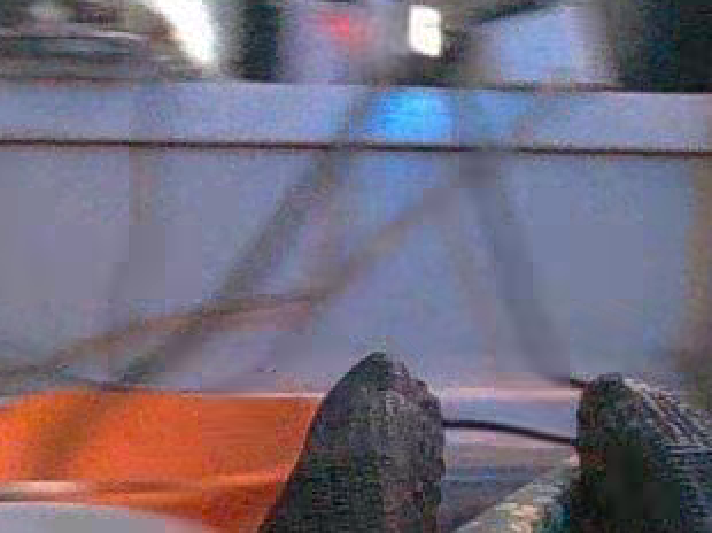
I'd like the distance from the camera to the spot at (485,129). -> Around 57 centimeters.
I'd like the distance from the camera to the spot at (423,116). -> Around 57 centimeters.
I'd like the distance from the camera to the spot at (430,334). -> Around 59 centimeters.
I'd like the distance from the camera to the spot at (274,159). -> Around 58 centimeters.
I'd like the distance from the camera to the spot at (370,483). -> Around 8 centimeters.
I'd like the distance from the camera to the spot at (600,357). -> Around 59 centimeters.
